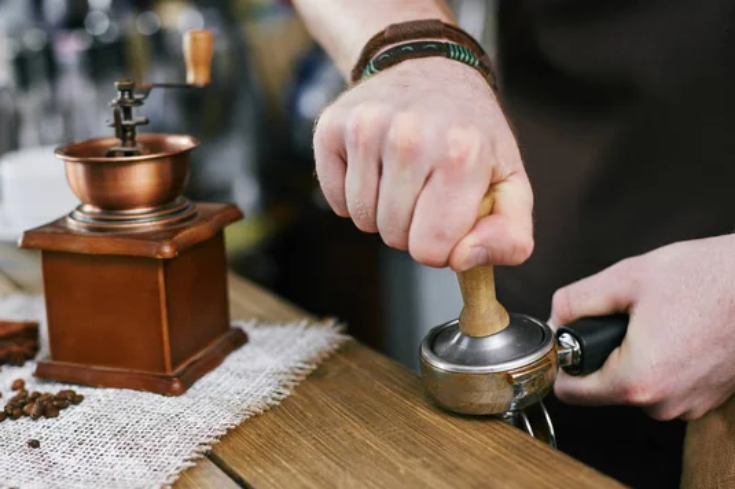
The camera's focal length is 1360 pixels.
Q: how wide the manual coffee grinder seen at column 136, row 256 is?
[A] 11cm
[B] 33cm
[C] 19cm
[D] 6cm
A: [A] 11cm
Q: Estimate depth: the manual coffee grinder seen at column 136, row 256.
[A] 69cm
[B] 145cm
A: [A] 69cm
